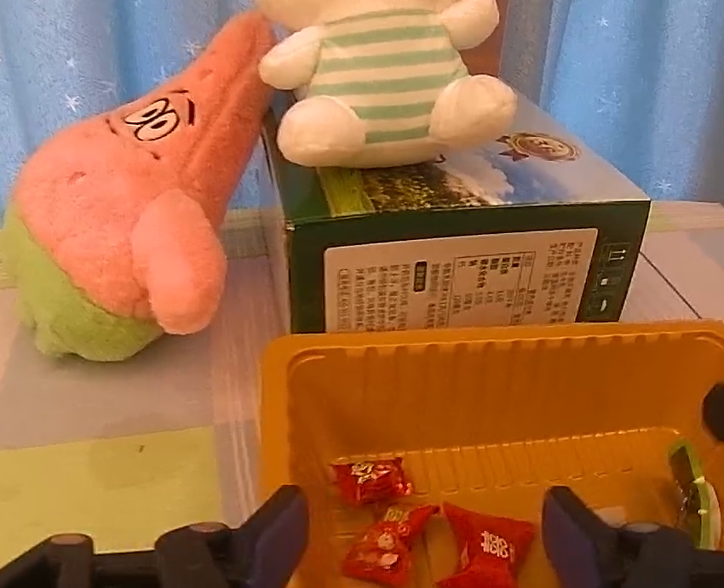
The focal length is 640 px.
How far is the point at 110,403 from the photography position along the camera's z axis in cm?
35.9

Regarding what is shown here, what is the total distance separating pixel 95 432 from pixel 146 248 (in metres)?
0.110

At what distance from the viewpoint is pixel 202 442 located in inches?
13.46

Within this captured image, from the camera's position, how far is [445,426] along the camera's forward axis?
334 millimetres

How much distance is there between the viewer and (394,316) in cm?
33.2

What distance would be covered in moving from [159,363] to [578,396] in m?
0.255

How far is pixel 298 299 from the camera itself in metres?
0.315

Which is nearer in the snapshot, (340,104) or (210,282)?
(340,104)

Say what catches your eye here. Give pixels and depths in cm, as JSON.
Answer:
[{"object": "orange tray", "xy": [531, 351], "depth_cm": 32.1}]

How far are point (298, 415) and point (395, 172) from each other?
13.5 centimetres

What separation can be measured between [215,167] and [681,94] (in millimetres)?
497

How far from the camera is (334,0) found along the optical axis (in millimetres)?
285

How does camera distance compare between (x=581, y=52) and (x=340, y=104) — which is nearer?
(x=340, y=104)

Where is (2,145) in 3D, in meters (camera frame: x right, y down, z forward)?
(-0.442, -0.188, 0.676)

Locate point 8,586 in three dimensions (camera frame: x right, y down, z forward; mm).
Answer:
(-53, 41, 76)

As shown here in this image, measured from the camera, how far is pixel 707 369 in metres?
0.329

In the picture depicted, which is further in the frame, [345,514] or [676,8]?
[676,8]

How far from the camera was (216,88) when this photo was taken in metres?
0.386
